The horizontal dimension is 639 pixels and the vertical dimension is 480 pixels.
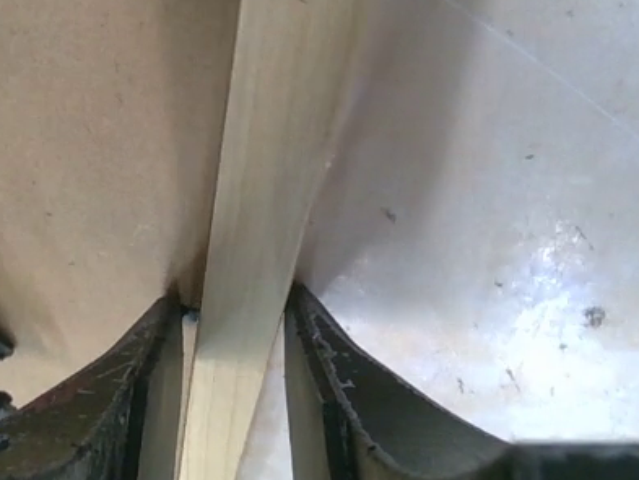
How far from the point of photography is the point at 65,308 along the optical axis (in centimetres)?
15.8

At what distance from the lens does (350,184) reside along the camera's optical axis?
119 millimetres

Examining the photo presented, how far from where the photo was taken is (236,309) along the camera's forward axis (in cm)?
13.9

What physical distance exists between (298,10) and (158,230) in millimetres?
57

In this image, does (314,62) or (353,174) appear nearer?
(314,62)

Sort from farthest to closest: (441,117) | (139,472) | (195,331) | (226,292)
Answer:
(195,331) → (226,292) → (441,117) → (139,472)

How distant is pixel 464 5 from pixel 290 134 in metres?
0.030

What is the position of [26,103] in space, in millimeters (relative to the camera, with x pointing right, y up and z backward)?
(-48, 22, -110)

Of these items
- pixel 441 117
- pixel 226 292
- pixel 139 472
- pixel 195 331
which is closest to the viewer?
pixel 139 472

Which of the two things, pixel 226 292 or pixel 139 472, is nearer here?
pixel 139 472

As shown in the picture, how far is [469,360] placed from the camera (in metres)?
0.153

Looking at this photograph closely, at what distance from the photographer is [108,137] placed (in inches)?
4.48

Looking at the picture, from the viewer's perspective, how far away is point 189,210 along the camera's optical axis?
0.409 feet

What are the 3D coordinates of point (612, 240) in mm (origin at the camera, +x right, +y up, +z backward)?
(47, 0, -119)

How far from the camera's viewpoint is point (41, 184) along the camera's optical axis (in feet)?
0.412

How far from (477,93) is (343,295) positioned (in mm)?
55

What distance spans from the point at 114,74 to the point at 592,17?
6.7cm

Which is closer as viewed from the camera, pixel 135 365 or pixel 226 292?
pixel 135 365

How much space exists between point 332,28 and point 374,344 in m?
0.082

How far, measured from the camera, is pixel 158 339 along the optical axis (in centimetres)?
10.8

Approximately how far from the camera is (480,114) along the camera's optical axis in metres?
0.104

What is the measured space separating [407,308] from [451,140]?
0.146 feet

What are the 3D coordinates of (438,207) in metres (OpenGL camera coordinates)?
(0.019, 0.006, -0.120)
